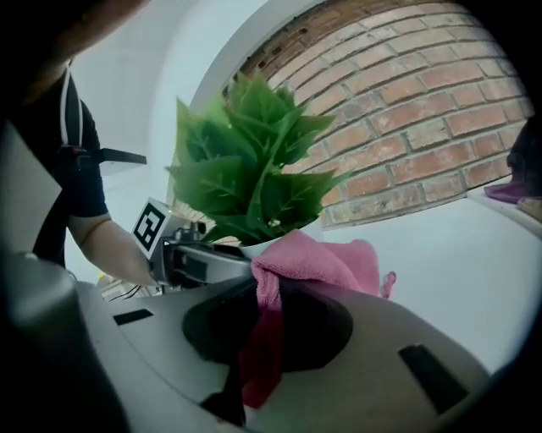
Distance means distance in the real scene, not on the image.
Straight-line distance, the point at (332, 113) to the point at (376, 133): 120 mm.
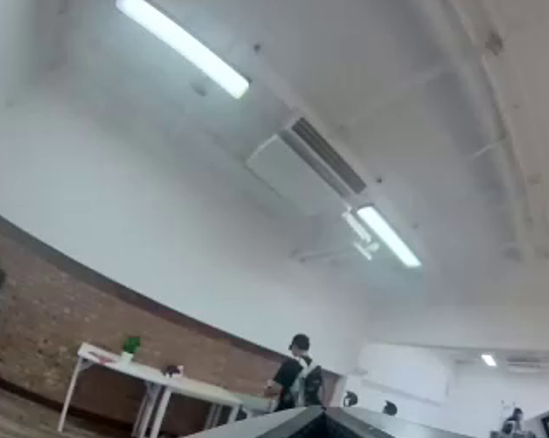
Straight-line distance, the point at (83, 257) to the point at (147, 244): 654 mm.
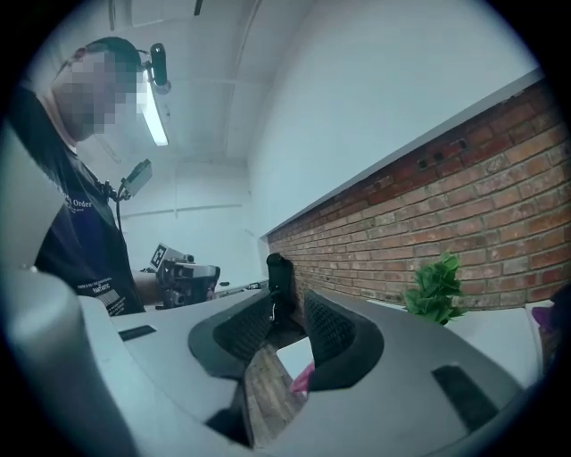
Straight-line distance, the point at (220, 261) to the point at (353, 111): 2537 mm.
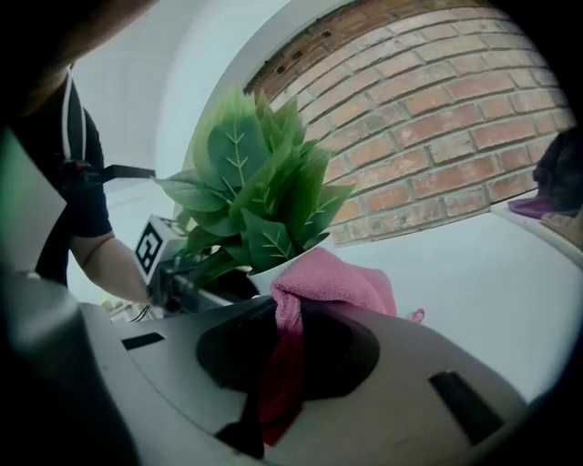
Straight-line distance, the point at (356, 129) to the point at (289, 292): 383 mm.
